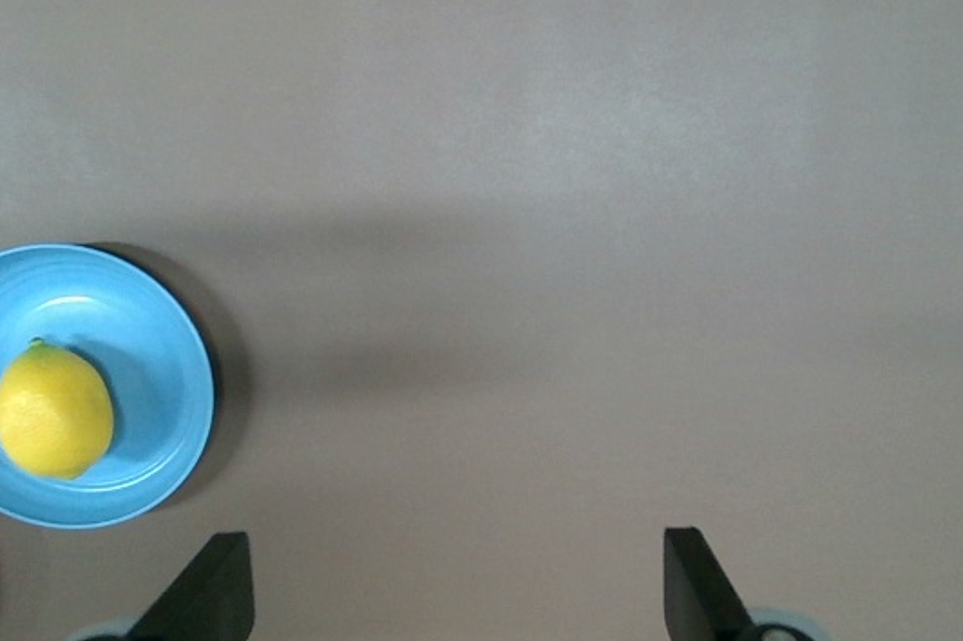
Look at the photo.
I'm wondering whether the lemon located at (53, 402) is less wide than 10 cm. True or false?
true

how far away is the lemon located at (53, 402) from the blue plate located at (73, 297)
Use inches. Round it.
Just about 3 in.

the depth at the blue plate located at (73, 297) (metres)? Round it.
Maybe 0.47 m.

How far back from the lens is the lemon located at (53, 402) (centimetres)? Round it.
Its depth is about 43 cm.

